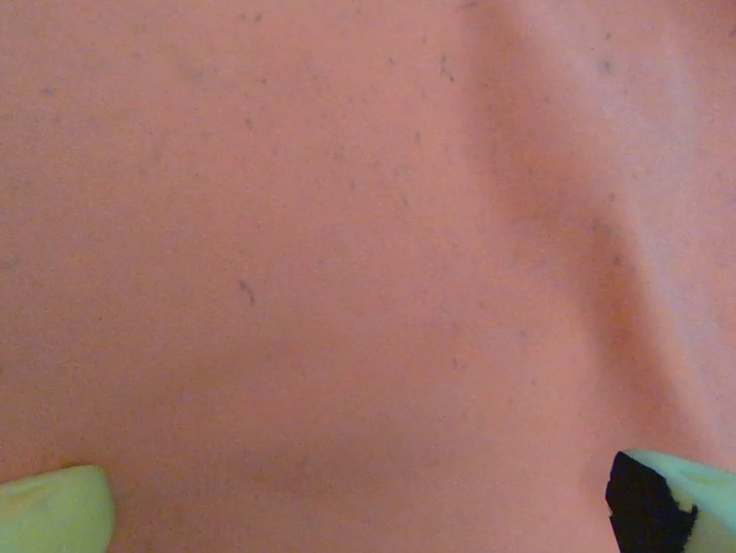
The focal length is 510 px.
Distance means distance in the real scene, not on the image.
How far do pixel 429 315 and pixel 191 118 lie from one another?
0.249 feet

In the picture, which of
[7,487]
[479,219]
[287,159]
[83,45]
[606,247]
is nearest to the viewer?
[7,487]

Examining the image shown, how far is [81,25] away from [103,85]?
0.041 feet

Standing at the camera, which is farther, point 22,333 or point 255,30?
point 255,30

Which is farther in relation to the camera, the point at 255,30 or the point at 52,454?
the point at 255,30

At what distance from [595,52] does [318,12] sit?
11.0 centimetres

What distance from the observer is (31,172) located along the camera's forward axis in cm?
9.3

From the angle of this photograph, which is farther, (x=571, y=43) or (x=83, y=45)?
(x=571, y=43)

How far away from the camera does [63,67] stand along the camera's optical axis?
0.322 feet

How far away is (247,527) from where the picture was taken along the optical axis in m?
0.106

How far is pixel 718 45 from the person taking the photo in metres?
0.220

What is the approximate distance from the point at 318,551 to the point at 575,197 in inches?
5.24

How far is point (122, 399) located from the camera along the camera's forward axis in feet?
0.316

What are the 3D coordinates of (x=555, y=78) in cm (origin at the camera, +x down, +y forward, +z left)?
(-6.7, 17.4, -6.3)

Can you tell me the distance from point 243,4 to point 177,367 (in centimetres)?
8.5

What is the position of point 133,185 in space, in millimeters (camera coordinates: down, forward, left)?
(-19, 102, 48)

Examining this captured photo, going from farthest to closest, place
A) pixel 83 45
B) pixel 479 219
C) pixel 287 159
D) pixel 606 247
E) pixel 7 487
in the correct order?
pixel 606 247 > pixel 479 219 > pixel 287 159 > pixel 83 45 > pixel 7 487

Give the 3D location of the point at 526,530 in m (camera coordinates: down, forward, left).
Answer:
(0.073, 0.146, -0.046)

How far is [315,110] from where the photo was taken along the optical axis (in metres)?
0.126

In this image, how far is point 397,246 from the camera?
0.439 feet

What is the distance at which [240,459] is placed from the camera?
107 millimetres

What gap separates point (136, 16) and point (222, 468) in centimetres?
9.7

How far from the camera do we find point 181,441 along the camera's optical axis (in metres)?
0.101
